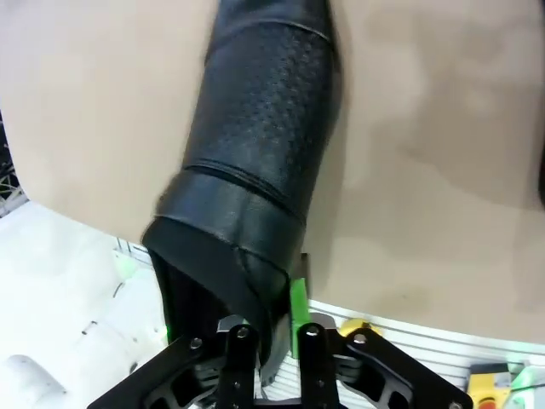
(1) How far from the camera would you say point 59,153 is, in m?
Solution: Approx. 0.313 m.
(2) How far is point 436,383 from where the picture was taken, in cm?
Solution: Approx. 7.2 cm.
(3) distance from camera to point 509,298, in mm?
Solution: Approx. 184 mm.
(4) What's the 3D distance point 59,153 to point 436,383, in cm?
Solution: Approx. 41.1 cm.
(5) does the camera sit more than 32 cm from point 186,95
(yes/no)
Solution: No.
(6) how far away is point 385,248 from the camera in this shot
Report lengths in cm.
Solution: Approx. 21.0 cm.
